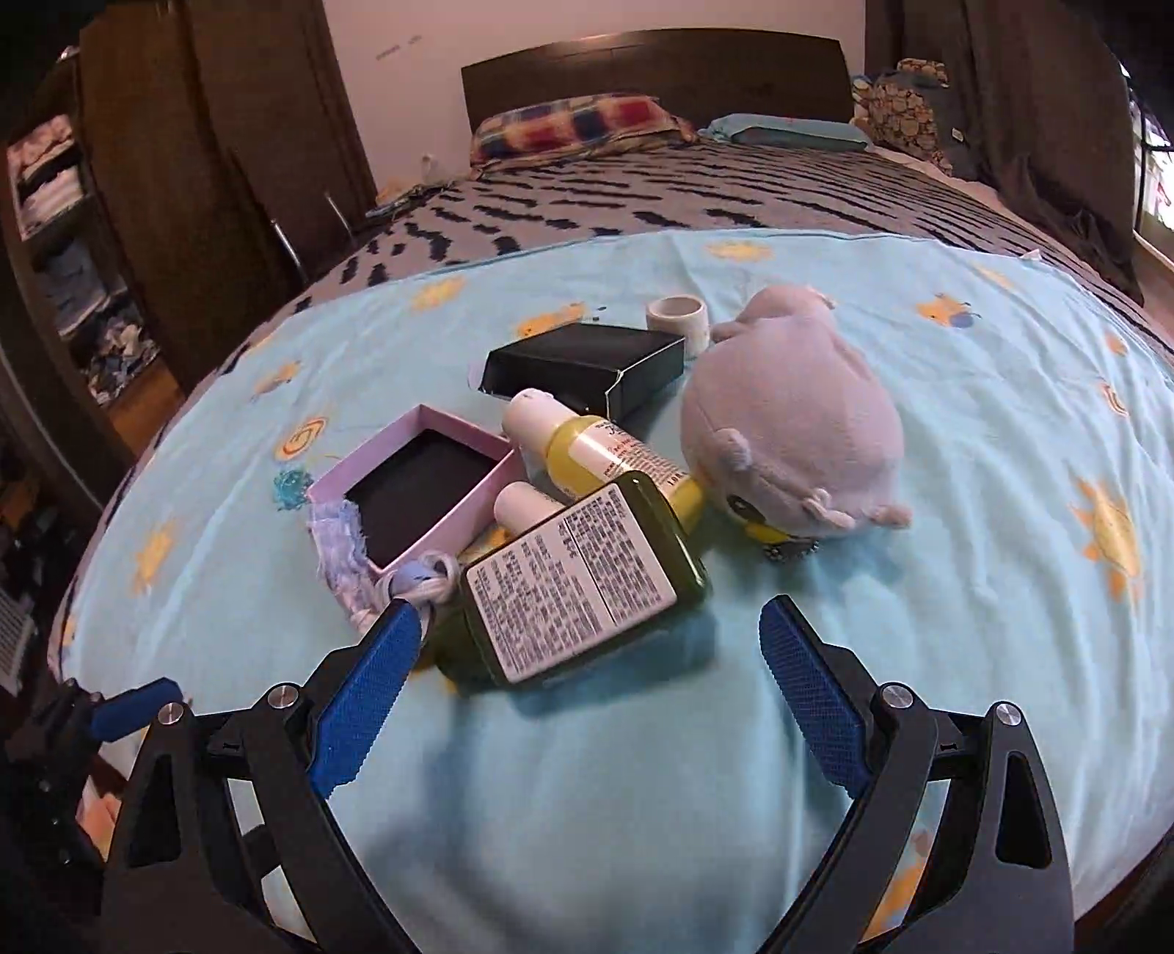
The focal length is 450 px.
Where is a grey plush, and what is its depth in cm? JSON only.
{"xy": [789, 422], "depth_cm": 10.8}
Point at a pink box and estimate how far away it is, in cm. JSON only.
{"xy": [458, 528], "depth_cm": 16.1}
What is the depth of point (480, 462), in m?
0.195
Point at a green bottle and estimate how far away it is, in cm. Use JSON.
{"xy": [577, 588], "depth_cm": 10.8}
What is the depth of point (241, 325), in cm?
101.7
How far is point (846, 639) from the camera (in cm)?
11.0
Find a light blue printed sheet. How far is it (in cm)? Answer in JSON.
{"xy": [650, 803], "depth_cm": 9.3}
